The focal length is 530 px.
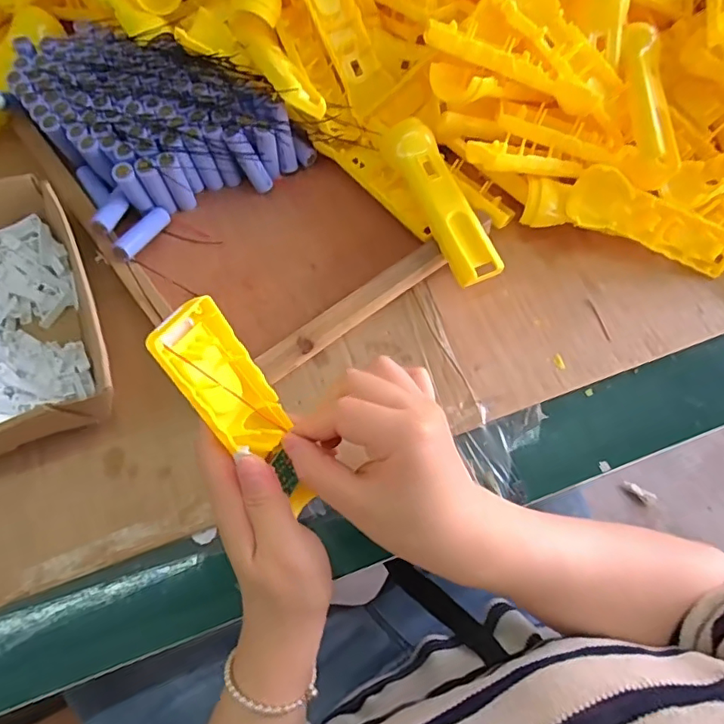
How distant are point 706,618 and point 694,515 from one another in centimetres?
98.2

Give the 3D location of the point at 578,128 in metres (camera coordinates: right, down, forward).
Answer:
(0.193, -0.208, 0.474)

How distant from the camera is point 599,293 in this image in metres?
0.497

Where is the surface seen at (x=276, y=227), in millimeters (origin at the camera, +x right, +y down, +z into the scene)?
(-81, -127, 505)

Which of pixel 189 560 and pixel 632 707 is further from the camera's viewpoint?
pixel 189 560

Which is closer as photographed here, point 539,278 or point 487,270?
point 487,270

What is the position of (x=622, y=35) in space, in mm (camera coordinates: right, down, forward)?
(242, -304, 495)

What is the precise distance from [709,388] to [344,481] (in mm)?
376

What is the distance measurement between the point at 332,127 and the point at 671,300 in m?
0.354

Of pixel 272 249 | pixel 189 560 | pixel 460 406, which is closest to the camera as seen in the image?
pixel 189 560

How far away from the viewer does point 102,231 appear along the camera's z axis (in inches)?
18.23

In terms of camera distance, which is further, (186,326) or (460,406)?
(460,406)

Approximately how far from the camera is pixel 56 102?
477mm

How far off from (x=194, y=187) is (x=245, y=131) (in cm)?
7.6

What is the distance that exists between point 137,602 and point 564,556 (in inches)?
11.98

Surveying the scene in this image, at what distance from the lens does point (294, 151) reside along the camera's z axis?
51.3 centimetres

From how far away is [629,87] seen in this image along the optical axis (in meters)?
0.468

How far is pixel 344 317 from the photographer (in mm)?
450

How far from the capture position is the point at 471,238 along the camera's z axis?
458 millimetres

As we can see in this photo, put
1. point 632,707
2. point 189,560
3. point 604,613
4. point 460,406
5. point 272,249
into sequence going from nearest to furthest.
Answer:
point 632,707, point 604,613, point 189,560, point 460,406, point 272,249

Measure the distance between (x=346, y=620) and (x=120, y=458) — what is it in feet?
0.883

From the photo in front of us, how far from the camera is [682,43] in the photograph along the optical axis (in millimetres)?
497

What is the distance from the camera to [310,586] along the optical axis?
0.951 ft
